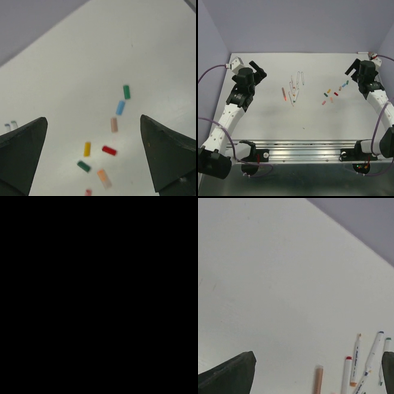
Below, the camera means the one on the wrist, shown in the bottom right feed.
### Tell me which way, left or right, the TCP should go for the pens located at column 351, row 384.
Right.

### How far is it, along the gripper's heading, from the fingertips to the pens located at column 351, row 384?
127 millimetres.

